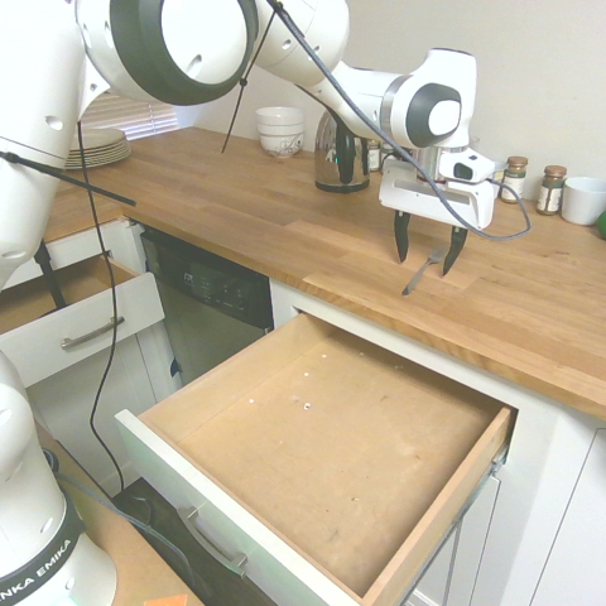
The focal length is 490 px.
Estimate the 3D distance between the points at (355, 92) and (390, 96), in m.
0.06
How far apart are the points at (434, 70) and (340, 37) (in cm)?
22.1
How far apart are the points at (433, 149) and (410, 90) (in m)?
0.12
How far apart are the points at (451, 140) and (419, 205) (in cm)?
12.2
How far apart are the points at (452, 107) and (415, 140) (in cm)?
6.7
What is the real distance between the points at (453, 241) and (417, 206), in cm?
8.5
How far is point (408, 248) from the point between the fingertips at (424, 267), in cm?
4.6
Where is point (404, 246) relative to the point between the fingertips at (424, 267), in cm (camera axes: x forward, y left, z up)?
-0.2, 3.6, 3.6
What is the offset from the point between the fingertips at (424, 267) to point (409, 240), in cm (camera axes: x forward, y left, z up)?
0.5, 2.6, 4.8
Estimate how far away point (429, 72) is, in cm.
66.2
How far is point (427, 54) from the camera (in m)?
0.70
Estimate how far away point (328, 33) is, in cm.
48.0
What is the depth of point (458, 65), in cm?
68.1
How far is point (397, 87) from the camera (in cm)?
65.6
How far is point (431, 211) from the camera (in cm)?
81.3
